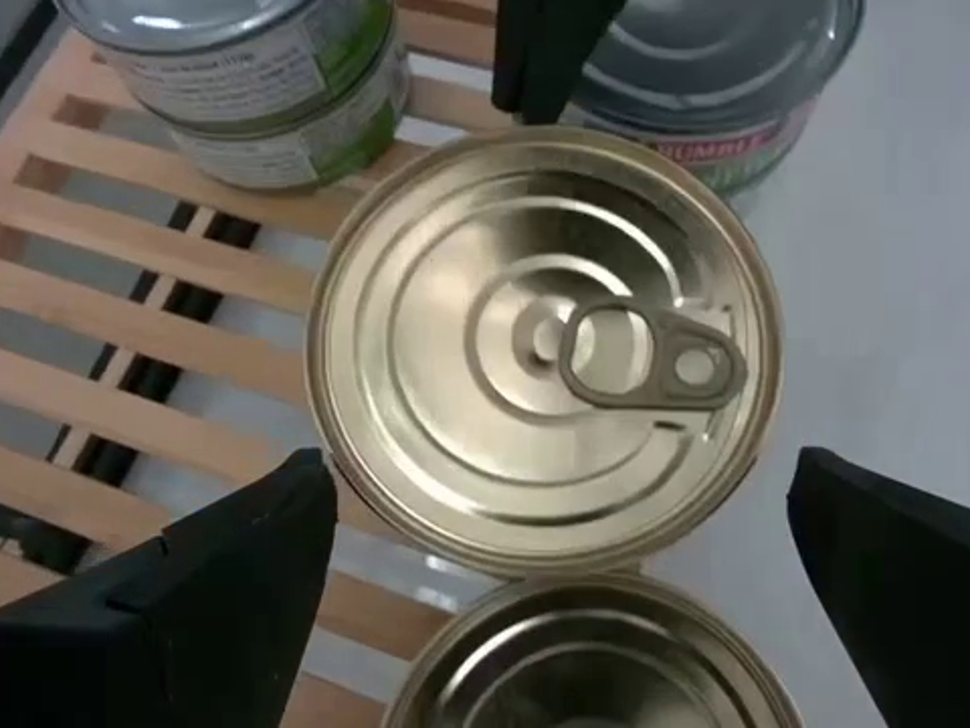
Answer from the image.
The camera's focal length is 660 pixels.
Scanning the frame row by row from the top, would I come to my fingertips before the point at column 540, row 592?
Yes.
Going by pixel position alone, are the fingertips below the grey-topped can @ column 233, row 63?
Yes.
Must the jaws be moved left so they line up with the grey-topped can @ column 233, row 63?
Yes.
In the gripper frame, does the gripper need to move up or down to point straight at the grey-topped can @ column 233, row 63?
It's up in the gripper's frame.
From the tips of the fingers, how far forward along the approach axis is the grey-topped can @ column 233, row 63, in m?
About 0.082 m along the axis.
